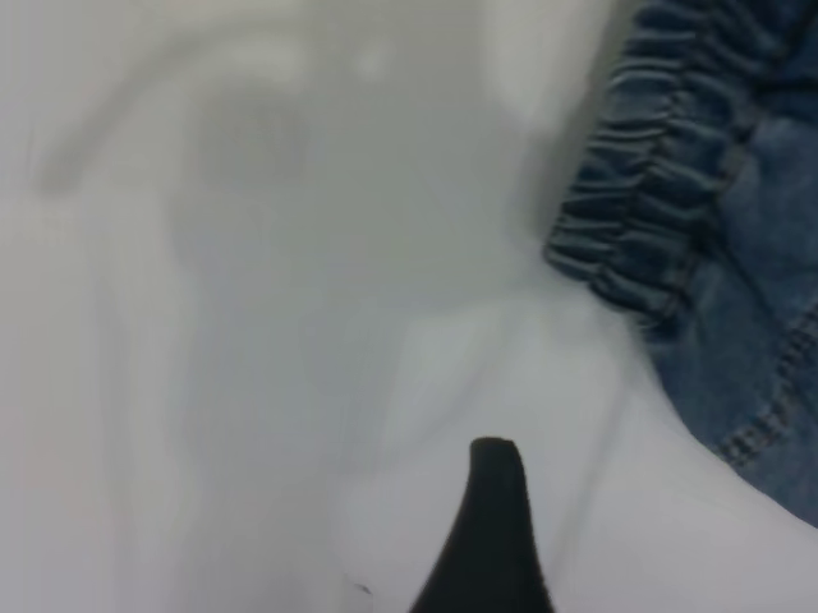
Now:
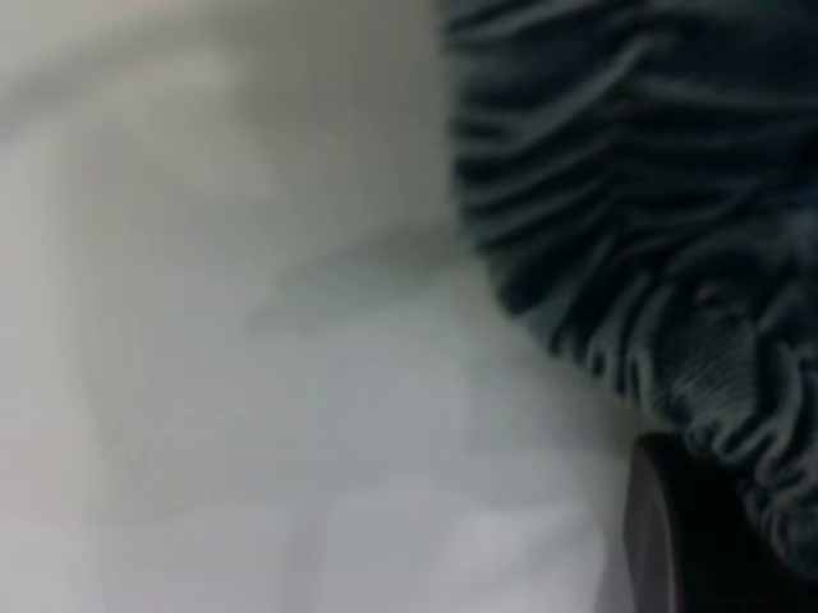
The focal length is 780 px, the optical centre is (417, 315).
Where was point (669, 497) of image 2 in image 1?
on the gripper
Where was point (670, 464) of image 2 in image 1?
on the gripper
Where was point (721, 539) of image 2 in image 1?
on the gripper
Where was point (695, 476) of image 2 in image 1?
on the gripper
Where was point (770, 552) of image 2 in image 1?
on the gripper
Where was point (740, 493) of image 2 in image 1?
on the gripper
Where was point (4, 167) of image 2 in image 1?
out of view
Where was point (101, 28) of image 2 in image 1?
out of view
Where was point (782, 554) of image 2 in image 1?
on the gripper
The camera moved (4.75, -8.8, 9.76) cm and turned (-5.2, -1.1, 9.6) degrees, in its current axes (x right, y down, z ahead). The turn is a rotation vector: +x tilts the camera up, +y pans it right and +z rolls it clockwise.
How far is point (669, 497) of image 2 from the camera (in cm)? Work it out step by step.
Match in image 1: it moves with the camera, so can't triangulate
Depth ≈ 10.7 cm
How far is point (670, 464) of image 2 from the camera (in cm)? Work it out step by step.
Match in image 1: it moves with the camera, so can't triangulate
Depth ≈ 11.5 cm
